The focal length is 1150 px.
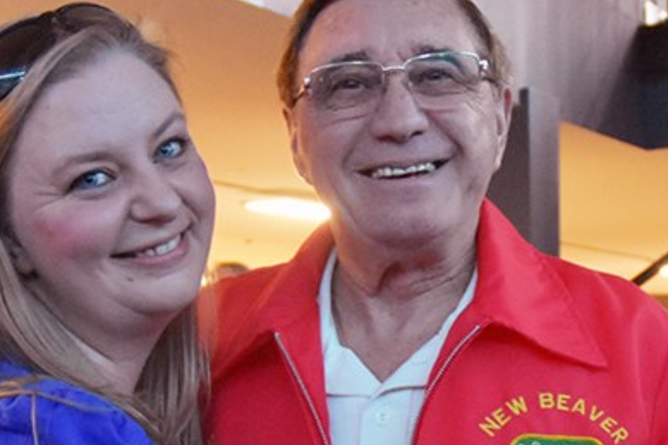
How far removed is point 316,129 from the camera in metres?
1.41

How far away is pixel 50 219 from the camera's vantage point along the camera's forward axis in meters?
1.14

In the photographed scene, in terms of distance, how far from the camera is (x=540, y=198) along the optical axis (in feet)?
15.1

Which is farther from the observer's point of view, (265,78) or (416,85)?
(265,78)

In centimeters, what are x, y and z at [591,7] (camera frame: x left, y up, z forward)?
(-123, 102, 548)

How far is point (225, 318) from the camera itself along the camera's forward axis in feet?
4.79

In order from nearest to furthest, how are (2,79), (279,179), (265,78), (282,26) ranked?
(2,79) → (282,26) → (265,78) → (279,179)

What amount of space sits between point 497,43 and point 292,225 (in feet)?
21.4

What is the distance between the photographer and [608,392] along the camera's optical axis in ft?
3.95

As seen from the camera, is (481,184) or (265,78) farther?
(265,78)

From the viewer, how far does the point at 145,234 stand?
118 centimetres

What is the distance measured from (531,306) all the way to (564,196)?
6.01 m

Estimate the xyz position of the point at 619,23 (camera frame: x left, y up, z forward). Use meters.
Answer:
(-1.41, 0.99, 5.69)

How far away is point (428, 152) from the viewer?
4.41 feet

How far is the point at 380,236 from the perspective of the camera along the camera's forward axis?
4.40ft

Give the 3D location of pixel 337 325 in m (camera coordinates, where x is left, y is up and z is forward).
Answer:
(0.00, -0.13, 1.41)

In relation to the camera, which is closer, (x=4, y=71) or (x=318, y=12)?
(x=4, y=71)

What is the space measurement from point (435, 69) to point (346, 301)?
0.99 feet

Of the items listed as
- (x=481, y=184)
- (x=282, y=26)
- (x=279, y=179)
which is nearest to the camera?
(x=481, y=184)

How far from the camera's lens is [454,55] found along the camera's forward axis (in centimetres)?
137

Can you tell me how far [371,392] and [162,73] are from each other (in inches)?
16.3

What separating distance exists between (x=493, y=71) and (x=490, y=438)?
0.46m

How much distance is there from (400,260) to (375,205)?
3.0 inches
